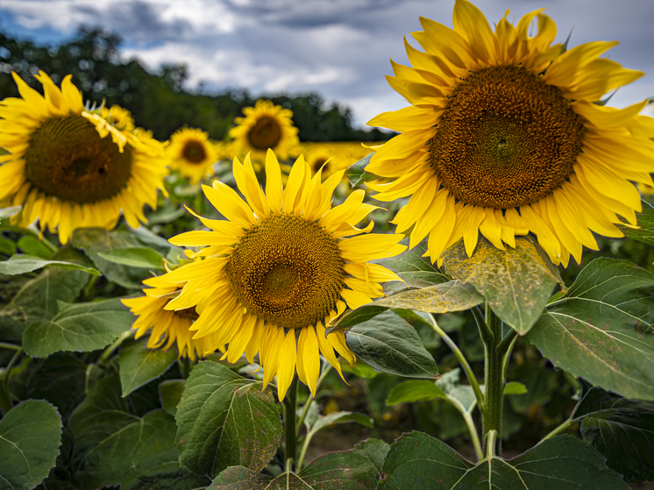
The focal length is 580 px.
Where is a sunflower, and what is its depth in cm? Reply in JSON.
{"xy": [281, 269], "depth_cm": 54.0}
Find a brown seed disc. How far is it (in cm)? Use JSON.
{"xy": [505, 139], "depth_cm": 50.8}
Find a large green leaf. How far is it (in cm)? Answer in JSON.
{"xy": [507, 278], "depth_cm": 44.6}
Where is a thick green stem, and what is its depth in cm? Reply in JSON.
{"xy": [493, 376], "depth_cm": 56.7}
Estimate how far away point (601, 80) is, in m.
0.438
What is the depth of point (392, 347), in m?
0.526
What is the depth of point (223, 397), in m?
0.568
